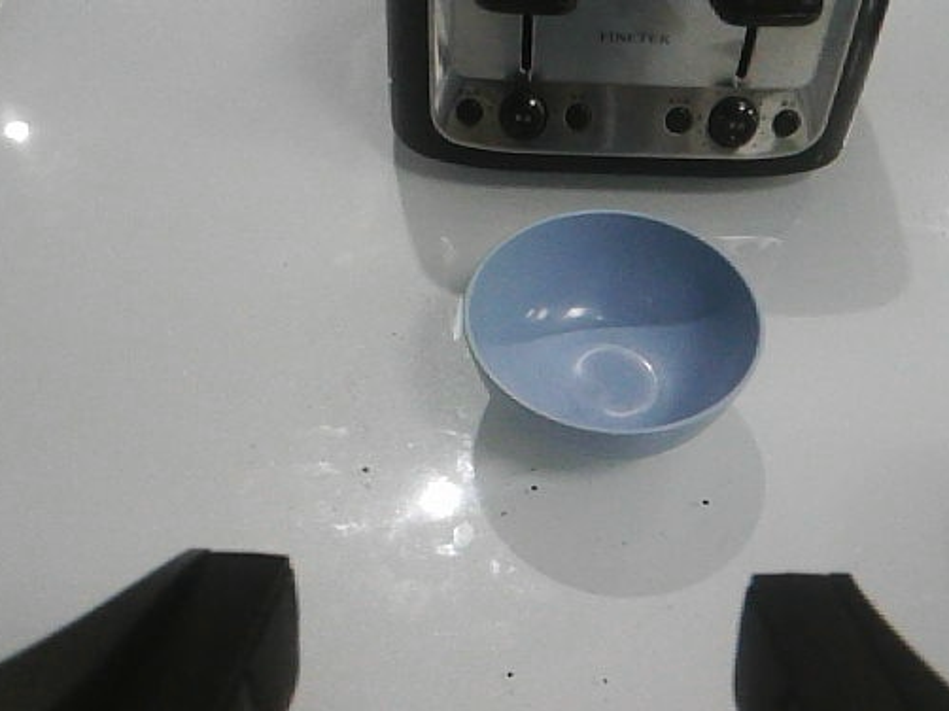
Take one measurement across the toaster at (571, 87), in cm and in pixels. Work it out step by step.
Physical size ≈ 25.5 cm
Edge pixels: (392, 87), (861, 87)
Size in the image = 861 − 392 = 469 px
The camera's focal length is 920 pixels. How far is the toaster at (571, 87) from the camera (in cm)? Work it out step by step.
Depth = focal length × physical size / size in the image = 920 × 25.5 / 469 = 50.0 cm
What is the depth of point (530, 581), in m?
0.40
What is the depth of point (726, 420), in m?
0.46
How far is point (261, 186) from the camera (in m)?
0.55
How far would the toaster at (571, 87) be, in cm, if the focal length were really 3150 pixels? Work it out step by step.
Depth = focal length × physical size / size in the image = 3150 × 25.5 / 469 = 171.3 cm
